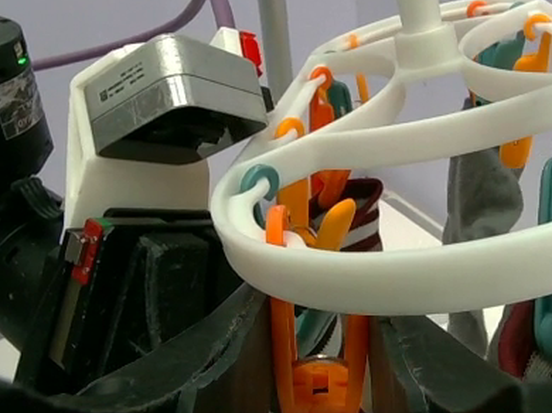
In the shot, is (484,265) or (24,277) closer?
(484,265)

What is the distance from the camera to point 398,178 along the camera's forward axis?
34.39 inches

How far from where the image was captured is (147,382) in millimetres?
78

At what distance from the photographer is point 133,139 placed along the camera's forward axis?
16.9cm

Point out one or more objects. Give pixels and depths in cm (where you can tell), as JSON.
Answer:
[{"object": "orange clip", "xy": [319, 393], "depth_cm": 13.4}, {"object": "grey sock", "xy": [481, 204]}]

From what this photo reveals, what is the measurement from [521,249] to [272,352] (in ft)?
0.189

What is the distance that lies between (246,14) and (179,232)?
1.915 feet

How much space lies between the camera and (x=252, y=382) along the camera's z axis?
0.100 meters

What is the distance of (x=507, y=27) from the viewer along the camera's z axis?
20.5cm

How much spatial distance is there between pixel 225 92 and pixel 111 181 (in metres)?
0.047

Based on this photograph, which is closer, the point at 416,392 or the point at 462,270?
the point at 416,392

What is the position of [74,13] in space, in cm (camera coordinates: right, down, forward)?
(-21.7, -20.9, 63.2)

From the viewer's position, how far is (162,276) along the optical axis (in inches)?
6.77

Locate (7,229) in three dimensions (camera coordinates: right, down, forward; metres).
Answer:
(-0.106, 0.009, 0.236)

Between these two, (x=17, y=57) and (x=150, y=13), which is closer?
(x=17, y=57)

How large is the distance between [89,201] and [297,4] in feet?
2.039

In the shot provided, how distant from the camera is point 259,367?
107mm

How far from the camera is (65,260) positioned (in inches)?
7.36
